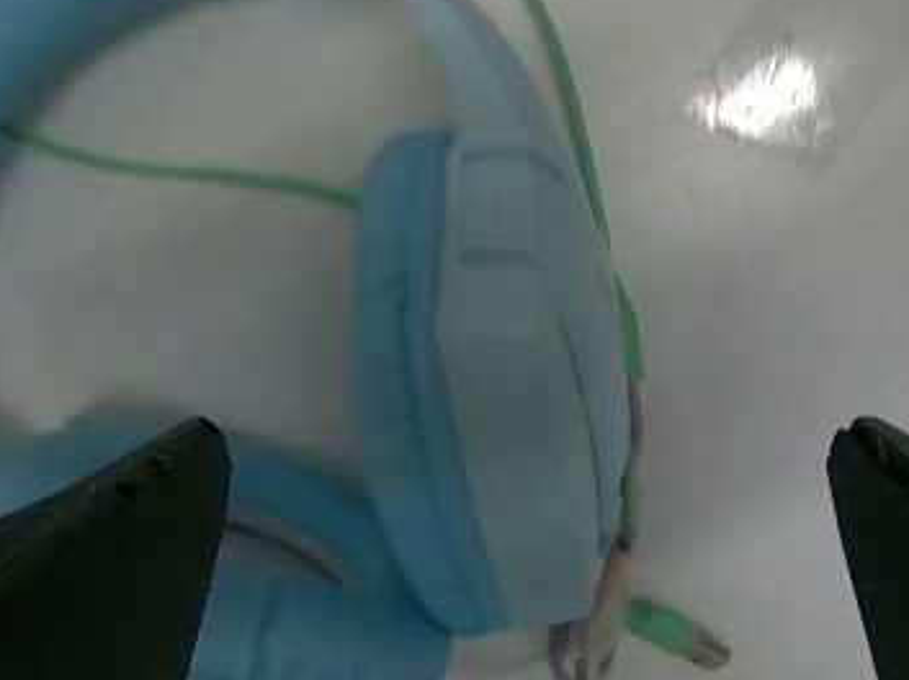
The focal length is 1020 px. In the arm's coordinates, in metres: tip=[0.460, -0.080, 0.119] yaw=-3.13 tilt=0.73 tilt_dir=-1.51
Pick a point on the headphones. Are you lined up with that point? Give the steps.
Headphones: pixel (485, 333)
Spot straight below the gripper: (541, 362)
Error right in the image: about -0.012 m
Error up in the image: about 0.005 m
Image right, in the arm's axes = (cos(yaw), sin(yaw)) = (cos(-3.13), sin(-3.13)) = (-1.000, -0.012)
Image up, in the arm's axes = (-sin(yaw), cos(yaw)) = (0.012, -1.000)
Move = error right * image right + error up * image up = -0.012 * (-1.000, -0.012) + 0.005 * (0.012, -1.000) = (0.012, -0.005) m
Goal = tip + move = (0.460, -0.080) + (0.012, -0.005) = (0.472, -0.085) m
Distance to move = sqrt(0.012^2 + (-0.005)^2) = 0.013 m
Lined up (within 0.02 m)? 0.013 < 0.02, so yes
